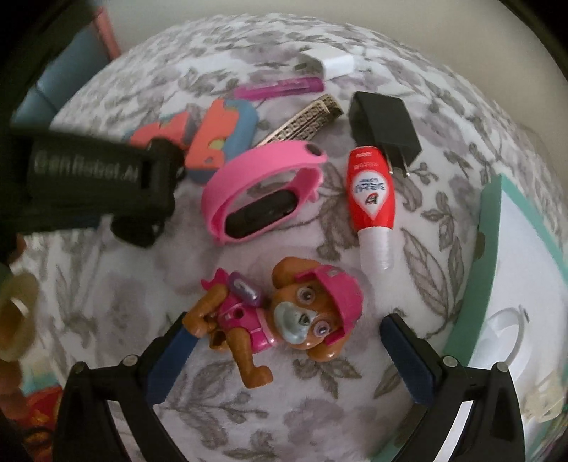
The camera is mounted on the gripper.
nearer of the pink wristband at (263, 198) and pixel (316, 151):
pixel (316, 151)
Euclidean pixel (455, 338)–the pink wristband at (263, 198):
14.4 cm
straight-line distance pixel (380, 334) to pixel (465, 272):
8.0 cm
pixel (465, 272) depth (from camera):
11.5 cm
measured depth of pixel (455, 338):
9.6 cm
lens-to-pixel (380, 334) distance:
10.7 cm
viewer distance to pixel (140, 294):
11.4 cm
